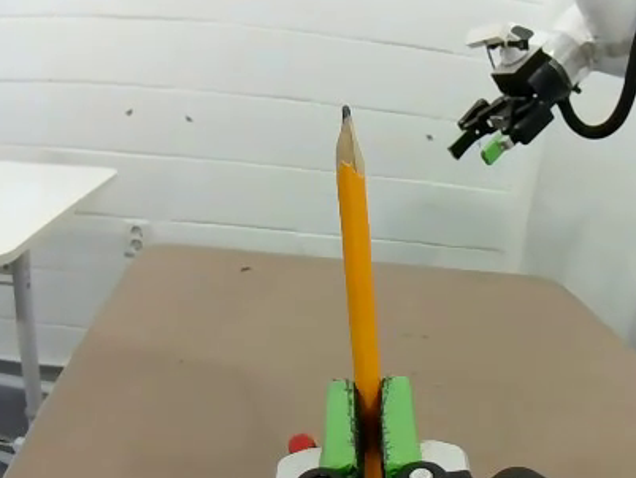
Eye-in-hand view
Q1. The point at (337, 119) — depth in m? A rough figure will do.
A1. Roughly 1.6 m from the viewpoint.

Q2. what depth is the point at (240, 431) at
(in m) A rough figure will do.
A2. Roughly 0.4 m from the viewpoint.

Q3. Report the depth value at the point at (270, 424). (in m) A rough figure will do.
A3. I'd estimate 0.4 m.

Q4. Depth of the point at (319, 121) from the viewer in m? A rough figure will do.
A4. Approximately 1.6 m.

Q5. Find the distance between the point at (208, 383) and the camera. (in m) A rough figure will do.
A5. Close to 0.4 m.

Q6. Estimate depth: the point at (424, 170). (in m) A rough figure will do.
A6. It's 1.7 m away.

